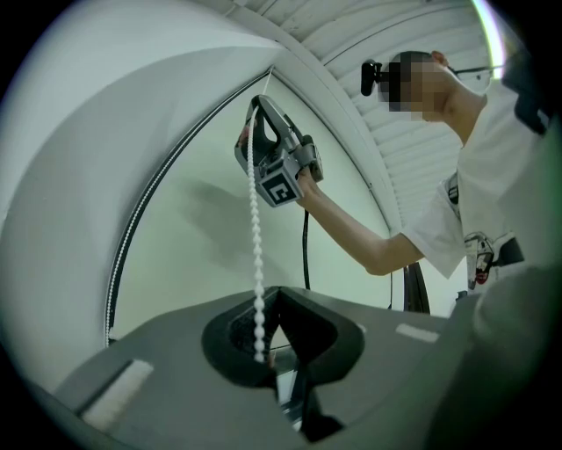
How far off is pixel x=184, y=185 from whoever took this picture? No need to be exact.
24 centimeters
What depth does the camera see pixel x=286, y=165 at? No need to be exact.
18 centimeters
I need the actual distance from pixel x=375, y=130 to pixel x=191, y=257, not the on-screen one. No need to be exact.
187 centimeters
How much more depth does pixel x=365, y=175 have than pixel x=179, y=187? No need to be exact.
117 centimeters
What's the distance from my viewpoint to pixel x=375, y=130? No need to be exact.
111 centimeters
